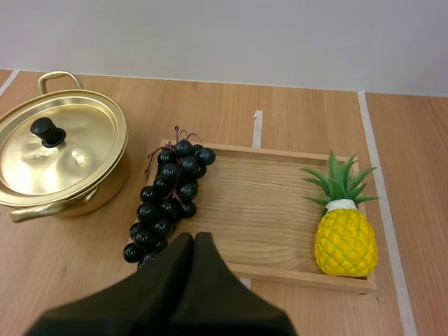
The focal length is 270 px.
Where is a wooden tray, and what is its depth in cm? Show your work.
Location: (267, 218)
Edges: (272, 280), (290, 151)
Apparent size = √((290 − 272)² + (280 − 151)²) = 130 px
Real size ≈ 16.0 cm
Depth = focal length × real size ÷ apparent size = 270 × 16.0 ÷ 130 = 33.2 cm
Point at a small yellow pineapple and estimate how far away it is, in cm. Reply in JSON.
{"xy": [344, 227], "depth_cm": 25.8}
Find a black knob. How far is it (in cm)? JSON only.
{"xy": [47, 130], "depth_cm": 29.0}
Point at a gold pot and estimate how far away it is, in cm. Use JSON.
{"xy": [59, 157], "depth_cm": 29.9}
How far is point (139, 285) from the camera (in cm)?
6.7
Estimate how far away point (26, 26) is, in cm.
41.7
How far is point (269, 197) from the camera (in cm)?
34.0
